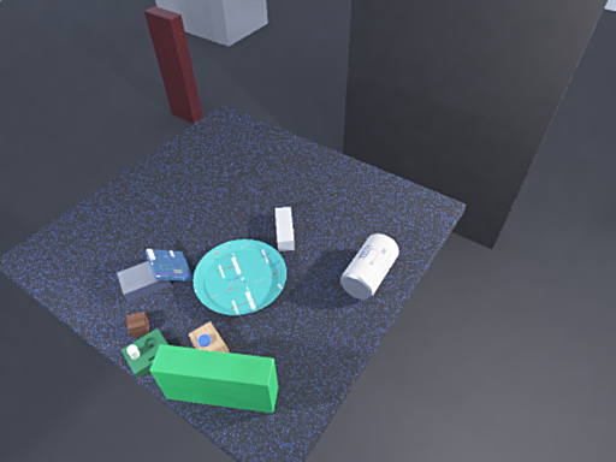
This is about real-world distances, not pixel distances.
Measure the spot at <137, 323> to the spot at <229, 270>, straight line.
196 millimeters
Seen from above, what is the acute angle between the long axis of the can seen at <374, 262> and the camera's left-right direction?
58 deg
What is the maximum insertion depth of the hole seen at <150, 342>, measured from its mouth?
5 millimeters
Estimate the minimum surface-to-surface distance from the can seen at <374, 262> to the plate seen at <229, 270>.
105 millimeters
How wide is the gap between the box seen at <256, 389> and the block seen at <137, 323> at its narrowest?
98 millimeters
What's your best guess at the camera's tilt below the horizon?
48 deg
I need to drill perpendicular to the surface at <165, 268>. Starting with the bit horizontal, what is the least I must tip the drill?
55 deg
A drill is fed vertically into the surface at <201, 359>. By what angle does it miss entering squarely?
0 deg
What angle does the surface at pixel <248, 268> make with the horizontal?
0 deg
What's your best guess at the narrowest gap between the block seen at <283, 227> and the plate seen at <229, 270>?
11 millimeters
